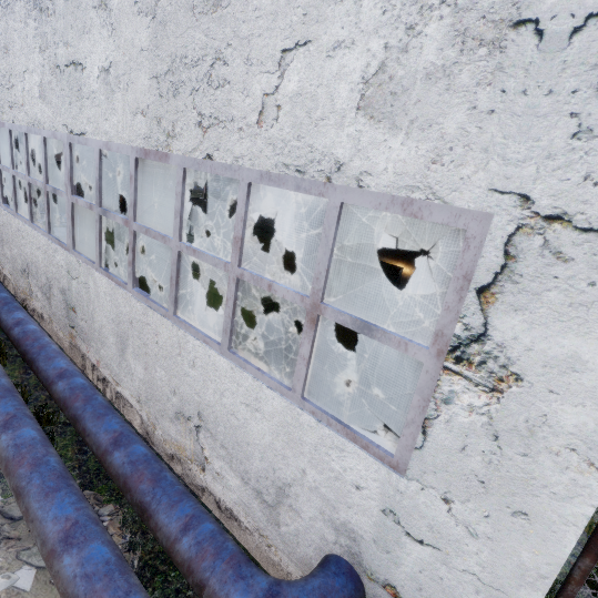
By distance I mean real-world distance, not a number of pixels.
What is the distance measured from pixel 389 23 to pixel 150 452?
18.4 feet

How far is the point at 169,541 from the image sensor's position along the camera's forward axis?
13.3 ft

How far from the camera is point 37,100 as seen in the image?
7516 mm

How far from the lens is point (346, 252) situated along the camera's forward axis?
11.2 metres

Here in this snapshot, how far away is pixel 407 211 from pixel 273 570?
4.99 m

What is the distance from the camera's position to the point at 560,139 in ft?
7.52

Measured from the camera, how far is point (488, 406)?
9.37ft

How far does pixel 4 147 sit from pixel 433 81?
1644 cm

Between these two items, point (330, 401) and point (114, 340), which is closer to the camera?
point (114, 340)

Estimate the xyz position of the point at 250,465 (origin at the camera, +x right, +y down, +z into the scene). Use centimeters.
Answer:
(-67, 225, 488)

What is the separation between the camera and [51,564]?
3.64 meters

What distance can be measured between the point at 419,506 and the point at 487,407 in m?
1.24

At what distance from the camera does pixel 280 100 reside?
3.57m

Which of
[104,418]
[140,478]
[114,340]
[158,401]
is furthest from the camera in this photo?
[114,340]

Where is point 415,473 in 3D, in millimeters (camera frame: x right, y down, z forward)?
(1066, 1593, 3353)

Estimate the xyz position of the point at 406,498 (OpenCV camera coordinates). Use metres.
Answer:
(1.01, 1.88, 3.46)

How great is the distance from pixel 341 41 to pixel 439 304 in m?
11.1

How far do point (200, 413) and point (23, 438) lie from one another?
2307 millimetres

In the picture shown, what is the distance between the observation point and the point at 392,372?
35.2 feet

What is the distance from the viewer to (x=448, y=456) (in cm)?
313

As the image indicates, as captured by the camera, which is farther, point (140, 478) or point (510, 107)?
point (140, 478)

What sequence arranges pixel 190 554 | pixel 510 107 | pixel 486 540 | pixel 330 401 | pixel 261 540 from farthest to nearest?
1. pixel 330 401
2. pixel 261 540
3. pixel 190 554
4. pixel 486 540
5. pixel 510 107

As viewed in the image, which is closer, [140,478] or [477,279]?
[477,279]
